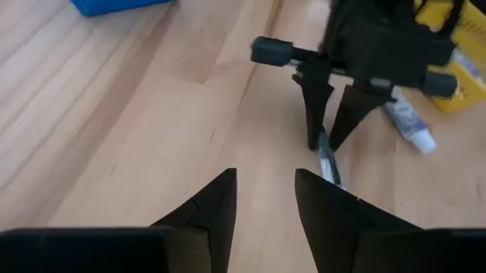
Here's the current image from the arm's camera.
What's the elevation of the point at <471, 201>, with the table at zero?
0.000 m.
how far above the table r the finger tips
0.126 m.
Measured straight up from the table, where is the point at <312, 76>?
0.071 m.
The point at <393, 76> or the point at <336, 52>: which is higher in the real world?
The point at <393, 76>.
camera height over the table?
0.231 m.
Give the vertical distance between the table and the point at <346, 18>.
0.108 m.
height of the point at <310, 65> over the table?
0.078 m.
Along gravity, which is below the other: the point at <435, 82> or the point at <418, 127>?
The point at <418, 127>.
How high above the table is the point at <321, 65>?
0.079 m.
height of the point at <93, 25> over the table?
0.000 m.
